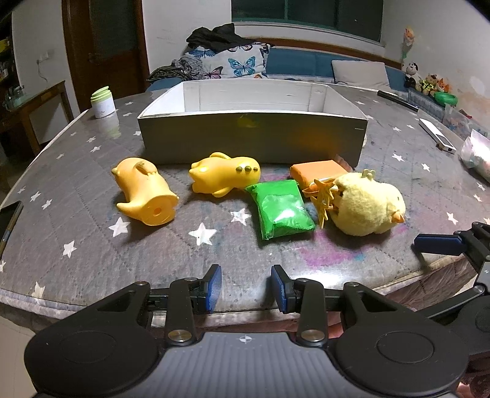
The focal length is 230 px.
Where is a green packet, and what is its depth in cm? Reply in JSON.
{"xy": [283, 208], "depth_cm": 19.3}
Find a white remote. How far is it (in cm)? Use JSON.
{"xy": [434, 136], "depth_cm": 38.8}
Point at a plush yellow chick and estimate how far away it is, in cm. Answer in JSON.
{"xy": [367, 203], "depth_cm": 16.6}
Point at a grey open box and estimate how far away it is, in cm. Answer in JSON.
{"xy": [251, 137], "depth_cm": 25.1}
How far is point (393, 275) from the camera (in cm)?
17.0
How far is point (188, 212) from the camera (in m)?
0.222
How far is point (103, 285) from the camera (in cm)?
16.2
